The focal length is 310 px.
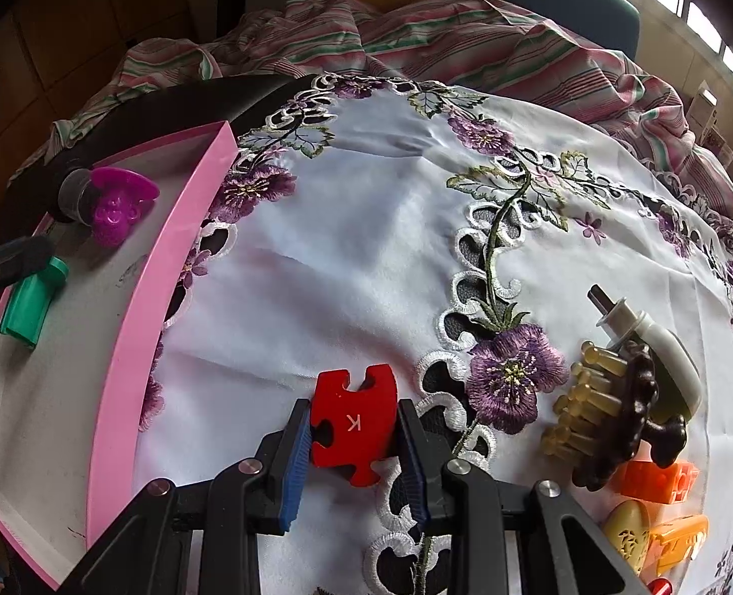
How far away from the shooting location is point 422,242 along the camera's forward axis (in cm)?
16.5

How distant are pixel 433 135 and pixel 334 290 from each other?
0.539 feet

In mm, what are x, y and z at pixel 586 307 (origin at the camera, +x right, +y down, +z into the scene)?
(131, 2, 150)

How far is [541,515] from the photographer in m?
0.052

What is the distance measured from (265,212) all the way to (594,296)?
0.621 feet

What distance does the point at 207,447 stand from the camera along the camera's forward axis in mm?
105

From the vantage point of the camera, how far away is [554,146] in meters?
0.234

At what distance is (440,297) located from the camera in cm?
14.8

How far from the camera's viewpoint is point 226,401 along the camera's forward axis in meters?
0.117

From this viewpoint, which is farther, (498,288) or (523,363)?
(498,288)

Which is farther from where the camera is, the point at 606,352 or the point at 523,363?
the point at 523,363

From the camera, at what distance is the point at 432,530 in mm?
59

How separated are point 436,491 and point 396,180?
176mm

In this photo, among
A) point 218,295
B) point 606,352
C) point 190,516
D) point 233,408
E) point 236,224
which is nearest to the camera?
point 190,516

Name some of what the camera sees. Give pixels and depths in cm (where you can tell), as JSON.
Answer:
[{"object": "black cap", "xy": [73, 193]}, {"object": "orange block", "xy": [656, 482]}, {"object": "pink-walled tray", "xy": [123, 325], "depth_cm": 9.5}, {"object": "embroidered cloth", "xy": [361, 236], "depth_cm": 16.5}]

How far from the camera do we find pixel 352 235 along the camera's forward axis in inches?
6.49

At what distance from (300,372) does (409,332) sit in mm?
51

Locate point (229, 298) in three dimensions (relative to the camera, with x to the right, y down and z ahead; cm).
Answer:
(-6.7, -0.1, 14.2)
